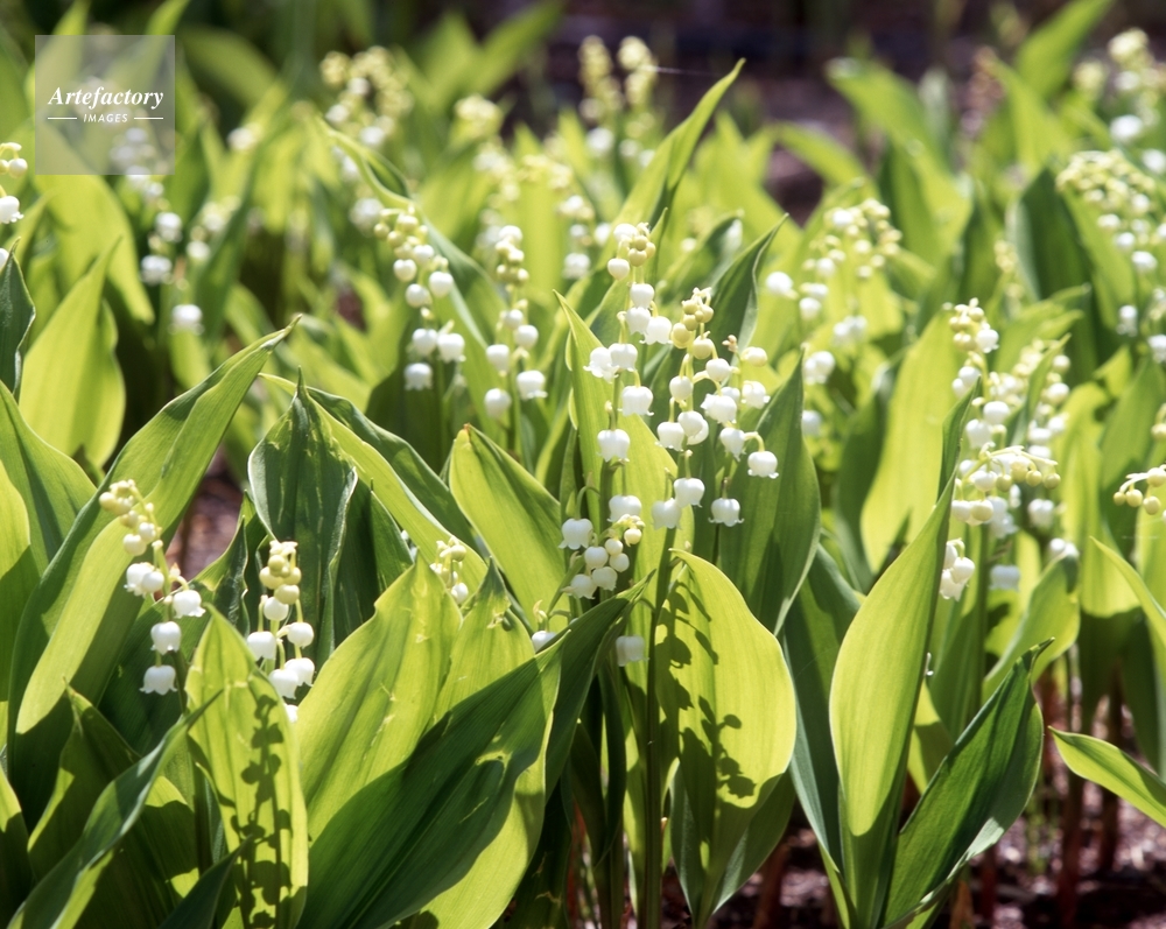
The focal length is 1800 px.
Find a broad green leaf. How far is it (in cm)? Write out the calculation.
Location: (96, 574)
Endpoints: (15, 787), (281, 332)
Size in pixels = sqrt((281 - 15)^2 + (787 - 332)^2) = 527 px
Actual size: about 17.1 cm
Depth = focal length * actual size / size in pixels = 1800 * 17.1 / 527 = 58.4 cm
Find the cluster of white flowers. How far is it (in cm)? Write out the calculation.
Location: (152, 578)
Endpoints: (126, 480), (175, 688)
Size in pixels = sqrt((175 - 126)^2 + (688 - 480)^2) = 214 px
Actual size: about 6.4 cm
Depth = focal length * actual size / size in pixels = 1800 * 6.4 / 214 = 53.8 cm
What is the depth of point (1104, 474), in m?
0.77
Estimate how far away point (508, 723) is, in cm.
56.6
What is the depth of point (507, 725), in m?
0.57
